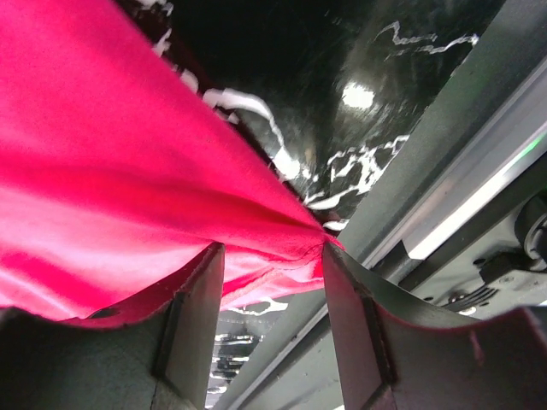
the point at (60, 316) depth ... 16.4 cm.
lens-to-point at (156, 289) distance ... 9.3 cm.
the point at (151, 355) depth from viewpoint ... 6.5 cm.
